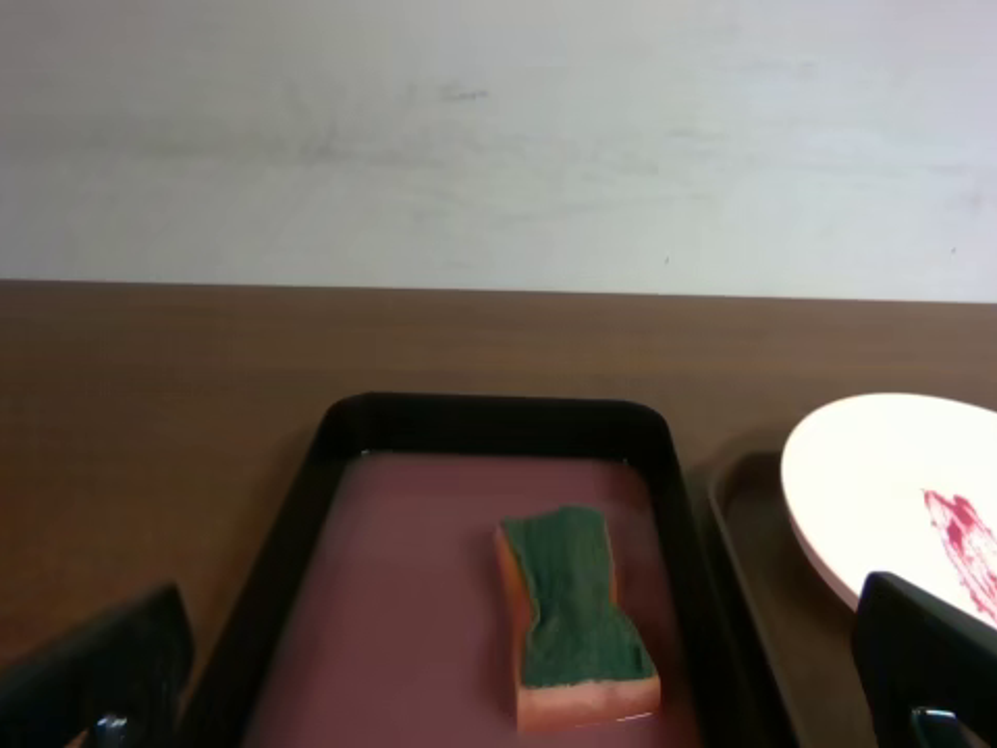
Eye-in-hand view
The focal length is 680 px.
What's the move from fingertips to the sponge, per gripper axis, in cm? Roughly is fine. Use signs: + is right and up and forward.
(2, -14, 11)
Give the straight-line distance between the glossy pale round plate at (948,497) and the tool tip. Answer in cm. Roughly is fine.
35
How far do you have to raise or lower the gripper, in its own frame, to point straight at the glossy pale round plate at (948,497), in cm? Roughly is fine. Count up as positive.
-15
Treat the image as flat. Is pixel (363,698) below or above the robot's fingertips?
below
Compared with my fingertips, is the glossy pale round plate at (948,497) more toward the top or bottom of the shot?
top
